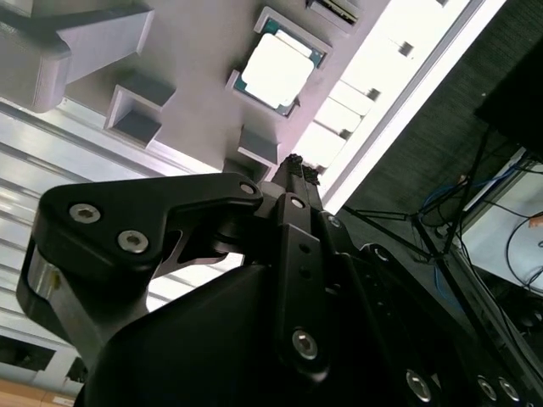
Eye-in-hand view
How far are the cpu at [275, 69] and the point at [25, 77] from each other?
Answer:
15.9 cm
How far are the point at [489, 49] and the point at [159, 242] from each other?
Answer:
125.8 cm
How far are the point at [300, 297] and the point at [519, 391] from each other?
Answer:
6.0 cm
